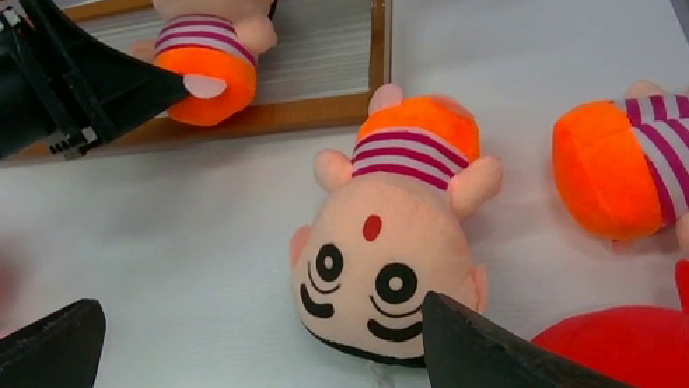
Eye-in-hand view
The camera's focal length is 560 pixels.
### In an image editor, if I drag the gripper horizontally until it overlaps the orange-footed doll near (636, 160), which direction, left or right, do I drag?
right

### To tow the orange-footed doll toward the nearer side edge of the picture, do you pull it right?
yes

